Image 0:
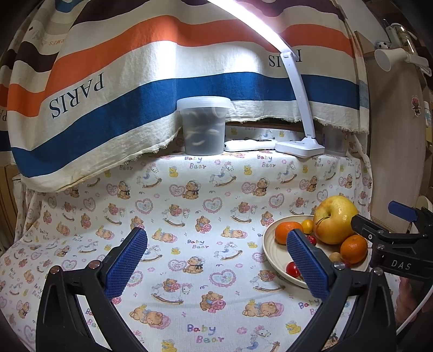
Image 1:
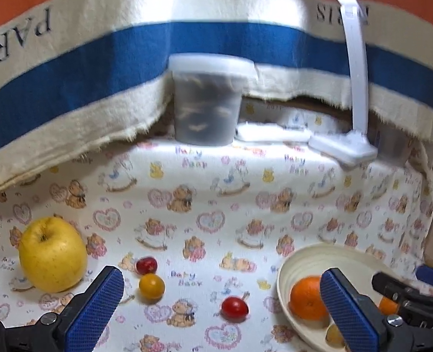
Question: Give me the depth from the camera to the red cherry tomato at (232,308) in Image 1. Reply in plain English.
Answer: About 8.3 in from the camera.

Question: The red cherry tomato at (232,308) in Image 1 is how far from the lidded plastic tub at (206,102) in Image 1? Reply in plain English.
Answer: About 8.8 in, straight-line.

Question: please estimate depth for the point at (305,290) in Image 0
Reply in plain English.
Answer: Its depth is about 6.4 in.

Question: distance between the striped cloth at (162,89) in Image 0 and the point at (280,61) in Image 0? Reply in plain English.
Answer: Looks like 12.6 in.

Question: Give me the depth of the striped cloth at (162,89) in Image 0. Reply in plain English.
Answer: Approximately 9.2 in.

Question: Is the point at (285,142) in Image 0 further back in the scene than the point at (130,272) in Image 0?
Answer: Yes.

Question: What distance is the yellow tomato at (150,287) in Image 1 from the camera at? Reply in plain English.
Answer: I'd estimate 8.6 in.

